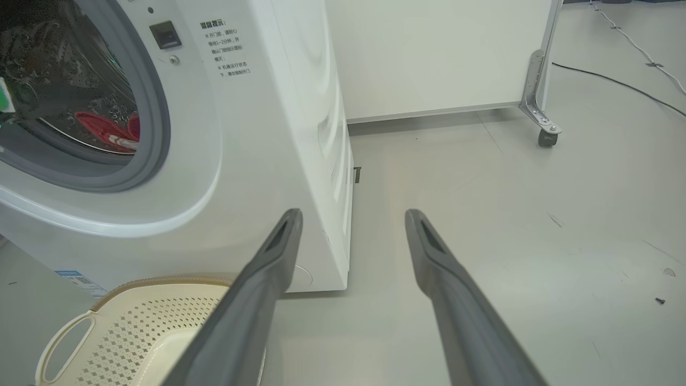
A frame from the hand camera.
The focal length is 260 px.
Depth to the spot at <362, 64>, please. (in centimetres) About 74.2 cm.
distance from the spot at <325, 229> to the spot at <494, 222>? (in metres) About 0.403 m.
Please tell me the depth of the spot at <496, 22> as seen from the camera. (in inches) About 25.3 in.
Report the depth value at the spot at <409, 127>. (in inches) About 35.7 in.
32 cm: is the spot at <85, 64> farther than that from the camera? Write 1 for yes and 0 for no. 1
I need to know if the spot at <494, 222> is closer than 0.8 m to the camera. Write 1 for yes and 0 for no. 1
